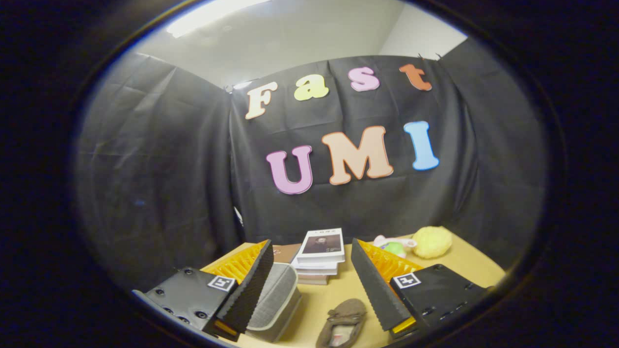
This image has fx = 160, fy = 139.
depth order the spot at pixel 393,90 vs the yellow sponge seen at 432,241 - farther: the spot at pixel 393,90
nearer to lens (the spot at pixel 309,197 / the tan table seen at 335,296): the tan table seen at 335,296
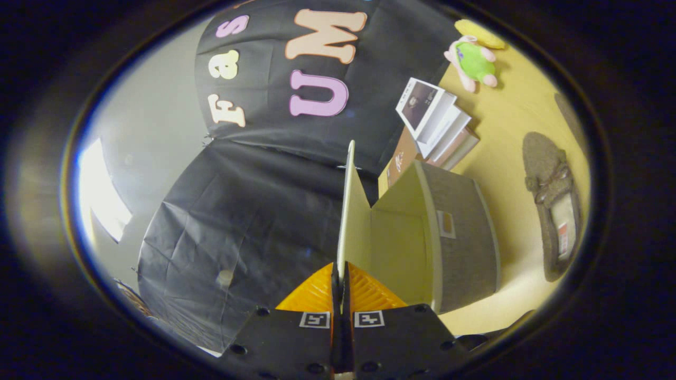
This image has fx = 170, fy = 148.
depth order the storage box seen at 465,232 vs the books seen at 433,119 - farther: the books
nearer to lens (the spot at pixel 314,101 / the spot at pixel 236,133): the spot at pixel 314,101
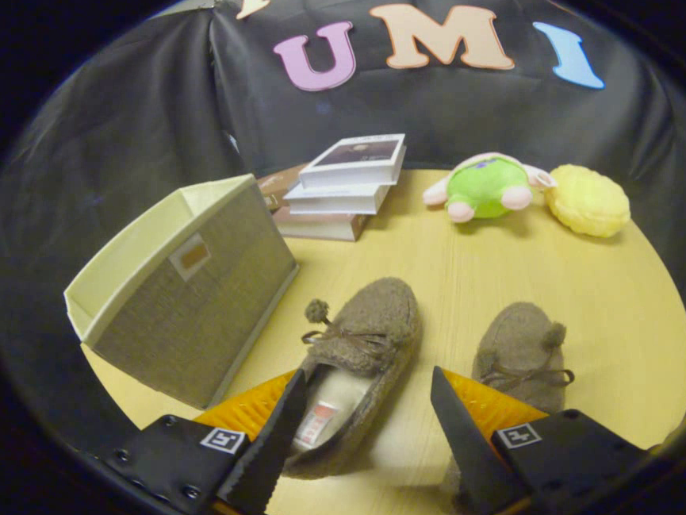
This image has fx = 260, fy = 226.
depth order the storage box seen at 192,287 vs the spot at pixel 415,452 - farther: the storage box seen at 192,287
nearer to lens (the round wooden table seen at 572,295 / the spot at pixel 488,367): the spot at pixel 488,367
